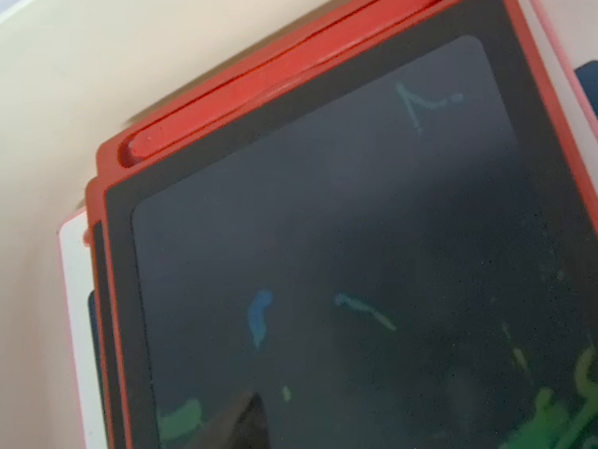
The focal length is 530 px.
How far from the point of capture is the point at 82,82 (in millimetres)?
185

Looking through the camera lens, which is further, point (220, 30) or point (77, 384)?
point (77, 384)

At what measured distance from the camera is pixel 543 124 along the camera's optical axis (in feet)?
0.391

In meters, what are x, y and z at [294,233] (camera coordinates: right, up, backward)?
(0.000, -0.002, -0.161)

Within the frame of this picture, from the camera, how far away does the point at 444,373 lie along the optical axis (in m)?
0.132

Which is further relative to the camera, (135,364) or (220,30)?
(135,364)

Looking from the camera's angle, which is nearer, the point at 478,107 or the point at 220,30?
the point at 478,107

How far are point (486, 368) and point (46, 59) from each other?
0.145 meters

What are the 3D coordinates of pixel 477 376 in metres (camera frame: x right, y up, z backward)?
(0.042, -0.033, -0.128)

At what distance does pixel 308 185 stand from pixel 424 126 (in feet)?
0.125

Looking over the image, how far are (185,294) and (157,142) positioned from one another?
0.048 m

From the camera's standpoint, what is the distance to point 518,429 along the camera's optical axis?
122 millimetres

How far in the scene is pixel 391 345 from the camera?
0.141 m

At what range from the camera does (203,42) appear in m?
0.172

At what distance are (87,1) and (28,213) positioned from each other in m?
0.100

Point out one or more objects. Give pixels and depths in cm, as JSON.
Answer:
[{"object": "red stylus", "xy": [289, 61], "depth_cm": 16.4}]

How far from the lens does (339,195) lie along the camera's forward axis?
0.153m

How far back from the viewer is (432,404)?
13.4 centimetres
